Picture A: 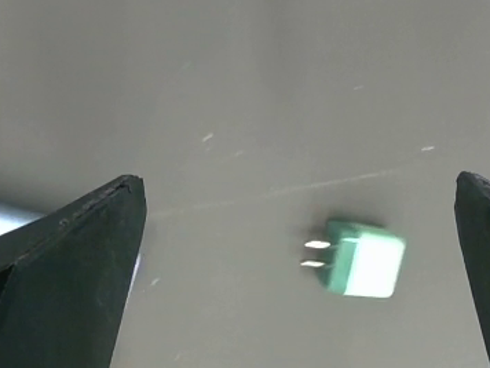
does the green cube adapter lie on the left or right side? Right
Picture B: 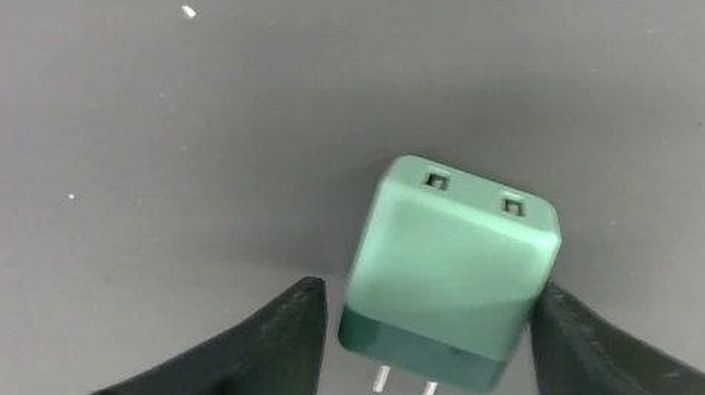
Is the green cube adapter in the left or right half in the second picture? Right
